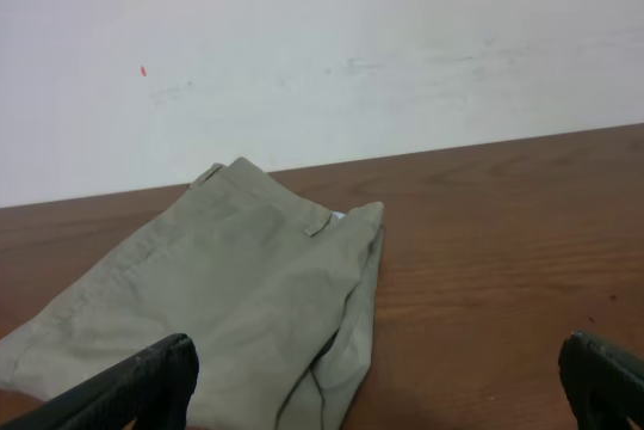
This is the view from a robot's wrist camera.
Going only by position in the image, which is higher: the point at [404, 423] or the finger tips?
the finger tips
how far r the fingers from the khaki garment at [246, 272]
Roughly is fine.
27cm
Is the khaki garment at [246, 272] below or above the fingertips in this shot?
above
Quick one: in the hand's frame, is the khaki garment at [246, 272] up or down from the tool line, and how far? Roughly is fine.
down by 12cm
